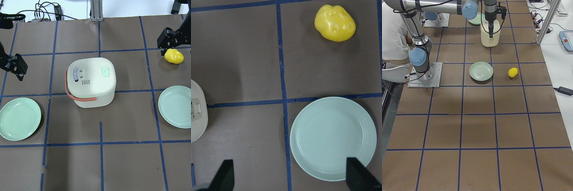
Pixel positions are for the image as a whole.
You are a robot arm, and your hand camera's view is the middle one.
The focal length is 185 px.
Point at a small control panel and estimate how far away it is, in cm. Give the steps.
Pixel: (192, 110)
Edge pixels: (191, 99), (194, 120)
Size in pixels = √((194 - 191)² + (120 - 99)²) = 21 px
Actual size ≈ 4.2 cm
Depth = focal length × actual size / size in pixels = 185 × 4.2 / 21 = 37.0 cm
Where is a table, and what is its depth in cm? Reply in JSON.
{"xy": [330, 67], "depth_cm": 45.0}
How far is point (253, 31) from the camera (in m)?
0.46
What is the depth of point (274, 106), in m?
0.46
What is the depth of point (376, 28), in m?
0.44
